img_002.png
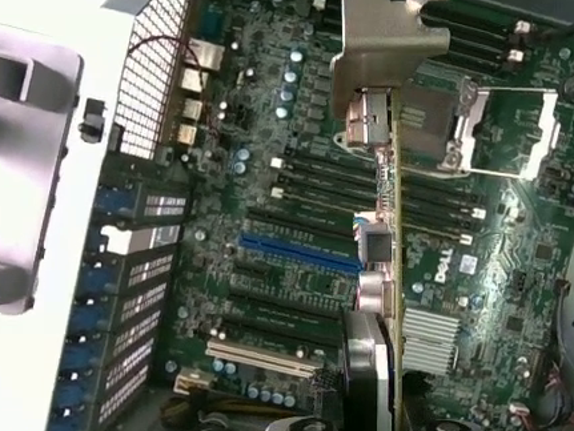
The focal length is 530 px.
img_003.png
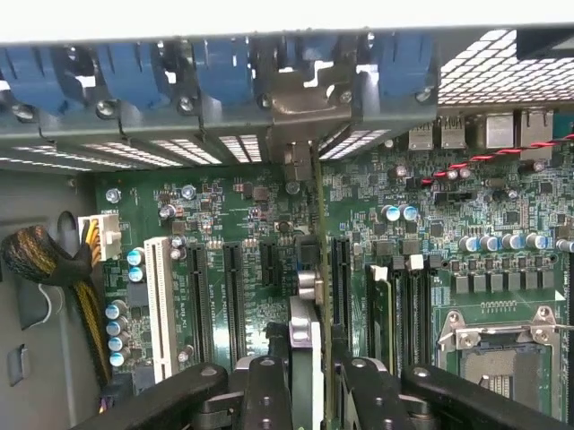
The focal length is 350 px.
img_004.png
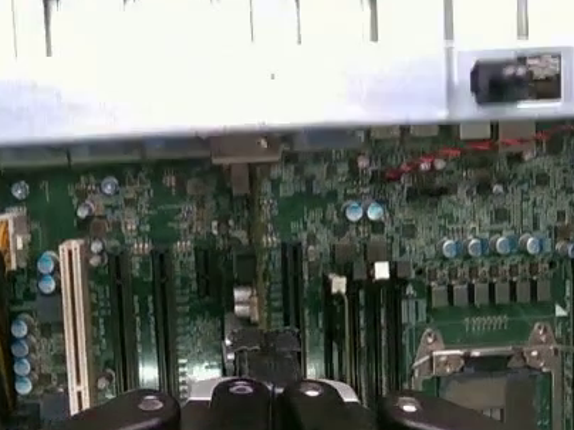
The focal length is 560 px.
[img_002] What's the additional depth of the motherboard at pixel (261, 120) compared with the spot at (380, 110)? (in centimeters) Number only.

24.9

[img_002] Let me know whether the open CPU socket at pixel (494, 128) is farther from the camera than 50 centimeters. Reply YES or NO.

NO

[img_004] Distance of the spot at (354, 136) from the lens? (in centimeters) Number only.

15.9

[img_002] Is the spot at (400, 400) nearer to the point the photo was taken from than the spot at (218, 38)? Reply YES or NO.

YES

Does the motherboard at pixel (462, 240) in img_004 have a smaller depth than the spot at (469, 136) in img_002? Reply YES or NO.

YES

